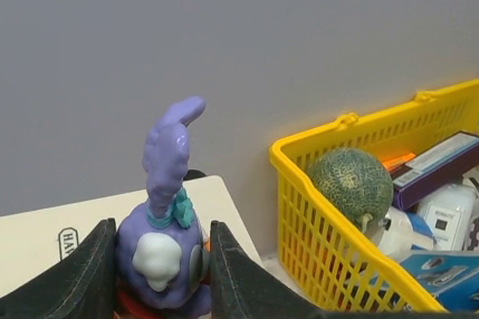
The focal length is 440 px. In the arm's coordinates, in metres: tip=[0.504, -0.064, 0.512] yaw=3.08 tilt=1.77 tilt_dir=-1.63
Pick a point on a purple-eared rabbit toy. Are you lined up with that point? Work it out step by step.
Purple-eared rabbit toy: at (162, 255)
Spot straight below the gripper: (165, 232)
Offset right in the image ≈ 0.001 m
Offset up in the image ≈ -0.023 m
Image right, in the arm's axes = (cos(yaw), sin(yaw)) = (cos(3.08), sin(3.08)) = (-0.998, 0.062)
Image up, in the arm's axes = (-sin(yaw), cos(yaw)) = (-0.062, -0.998)
Move = offset right · image right + offset up · image up = 0.001 · (-0.998, 0.062) + (-0.023) · (-0.062, -0.998) = (0.000, 0.023) m
Goal = tip + move = (0.504, -0.064) + (0.000, 0.023) = (0.504, -0.041) m
Distance to move = √(0.000² + 0.023²) = 0.023 m
Lined up (within 0.02 m)? 0.023 ≥ 0.02, so no
